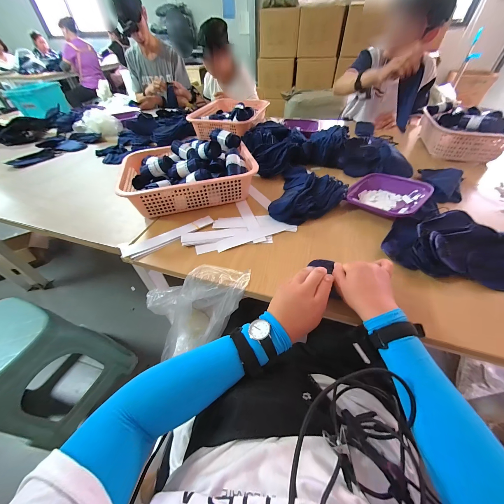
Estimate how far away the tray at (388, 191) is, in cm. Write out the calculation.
Opposite edges: (348, 189), (425, 203)
True span ≈ 22.7 cm
Apparent span = √((425 - 348)² + (203 - 189)²) = 78 px
Focal length ≈ 220 px
Depth = focal length · true span / apparent span = 220 · 22.7 / 78 = 64.0 cm
